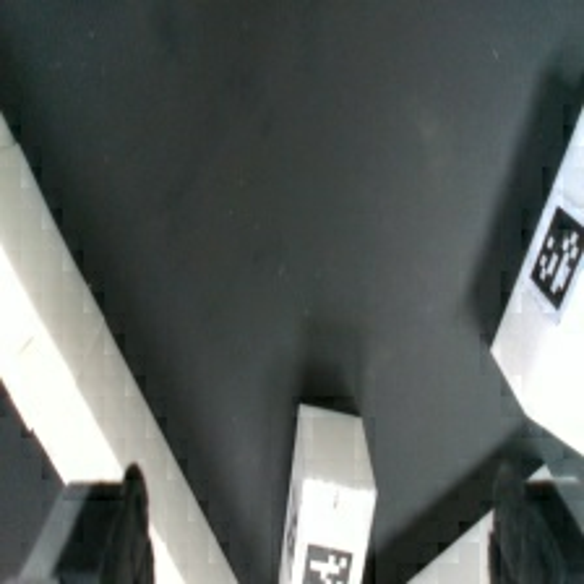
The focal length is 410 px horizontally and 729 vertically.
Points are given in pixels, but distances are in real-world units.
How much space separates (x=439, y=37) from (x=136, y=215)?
12.7cm

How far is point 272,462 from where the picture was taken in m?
0.200

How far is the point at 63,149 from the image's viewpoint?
0.162 meters

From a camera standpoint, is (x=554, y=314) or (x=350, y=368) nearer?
(x=554, y=314)

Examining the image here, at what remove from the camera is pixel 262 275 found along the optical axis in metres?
0.178

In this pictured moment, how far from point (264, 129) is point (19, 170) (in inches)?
3.68

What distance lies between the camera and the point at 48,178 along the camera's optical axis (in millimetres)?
164

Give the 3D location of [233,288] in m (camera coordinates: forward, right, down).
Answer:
(0.179, -0.027, 0.000)

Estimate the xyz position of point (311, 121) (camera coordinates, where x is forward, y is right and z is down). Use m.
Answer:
(0.165, 0.006, -0.037)

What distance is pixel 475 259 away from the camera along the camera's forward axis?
0.595 feet

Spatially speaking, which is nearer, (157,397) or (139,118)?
(139,118)

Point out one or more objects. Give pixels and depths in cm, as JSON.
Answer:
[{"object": "long white bar", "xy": [32, 301], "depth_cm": 14.4}, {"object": "white tagged post", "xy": [327, 496], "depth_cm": 16.7}]

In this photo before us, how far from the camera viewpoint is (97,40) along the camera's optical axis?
0.154 metres

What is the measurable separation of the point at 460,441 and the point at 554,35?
0.356 ft

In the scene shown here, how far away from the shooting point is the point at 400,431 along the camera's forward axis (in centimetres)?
19.9

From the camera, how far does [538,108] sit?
0.168 m

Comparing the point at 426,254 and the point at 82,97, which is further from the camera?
the point at 426,254

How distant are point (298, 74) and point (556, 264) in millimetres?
112
